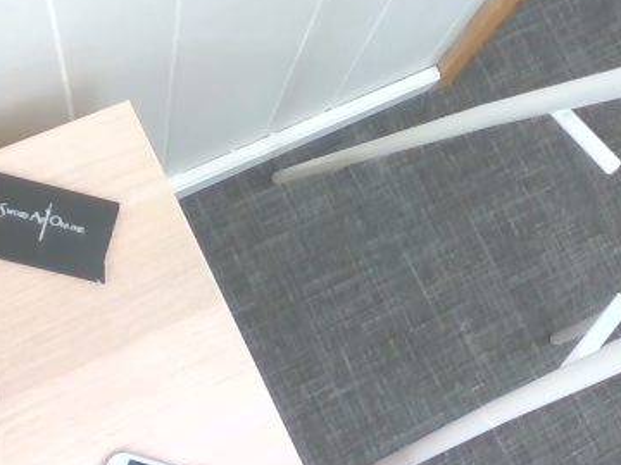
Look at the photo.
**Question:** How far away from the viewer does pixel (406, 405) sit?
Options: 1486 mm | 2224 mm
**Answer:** 1486 mm

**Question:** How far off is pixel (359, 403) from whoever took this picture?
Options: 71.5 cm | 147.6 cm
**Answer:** 147.6 cm

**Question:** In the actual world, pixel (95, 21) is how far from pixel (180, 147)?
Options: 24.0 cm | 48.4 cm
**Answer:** 48.4 cm

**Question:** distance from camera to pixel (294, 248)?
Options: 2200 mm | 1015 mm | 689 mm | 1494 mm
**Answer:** 1494 mm

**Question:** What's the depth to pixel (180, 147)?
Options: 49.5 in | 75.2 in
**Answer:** 49.5 in

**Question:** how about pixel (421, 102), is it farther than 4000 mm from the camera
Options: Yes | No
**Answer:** No

